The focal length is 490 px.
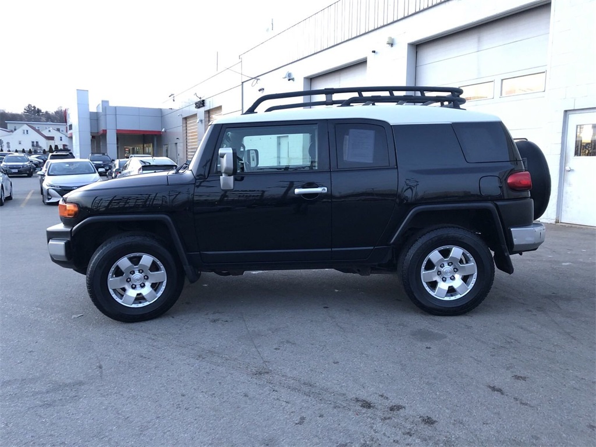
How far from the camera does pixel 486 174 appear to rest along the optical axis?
4.71 metres

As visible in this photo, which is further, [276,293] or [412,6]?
[412,6]

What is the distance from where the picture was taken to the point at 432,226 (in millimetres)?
4859

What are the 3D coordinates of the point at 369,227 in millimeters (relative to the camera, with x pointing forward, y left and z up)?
(4766, -695, -42)

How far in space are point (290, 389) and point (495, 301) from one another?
2925mm

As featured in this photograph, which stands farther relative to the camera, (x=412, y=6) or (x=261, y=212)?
(x=412, y=6)

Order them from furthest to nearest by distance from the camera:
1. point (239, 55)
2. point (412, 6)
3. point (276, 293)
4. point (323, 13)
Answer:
1. point (239, 55)
2. point (323, 13)
3. point (412, 6)
4. point (276, 293)

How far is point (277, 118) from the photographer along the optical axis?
4785 millimetres

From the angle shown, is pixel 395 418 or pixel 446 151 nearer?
pixel 395 418

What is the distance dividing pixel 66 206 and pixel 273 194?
2.00m

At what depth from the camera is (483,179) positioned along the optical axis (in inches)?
185

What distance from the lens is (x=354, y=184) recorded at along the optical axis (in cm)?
468

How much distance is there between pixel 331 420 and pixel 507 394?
1.22 metres

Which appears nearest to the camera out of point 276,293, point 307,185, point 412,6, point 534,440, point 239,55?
point 534,440

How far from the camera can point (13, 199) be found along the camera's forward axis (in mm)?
18438

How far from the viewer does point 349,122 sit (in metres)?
4.79

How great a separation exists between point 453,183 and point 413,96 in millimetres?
1066

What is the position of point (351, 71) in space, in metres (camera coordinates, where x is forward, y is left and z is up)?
(17.45, -1.91, 5.37)

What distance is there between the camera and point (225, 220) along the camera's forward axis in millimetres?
4684

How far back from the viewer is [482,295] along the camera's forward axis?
15.6ft

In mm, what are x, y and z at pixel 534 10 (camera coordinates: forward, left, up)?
(10773, -5175, 4653)

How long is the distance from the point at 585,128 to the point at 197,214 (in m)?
8.72

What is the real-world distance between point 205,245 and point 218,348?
1.08 meters
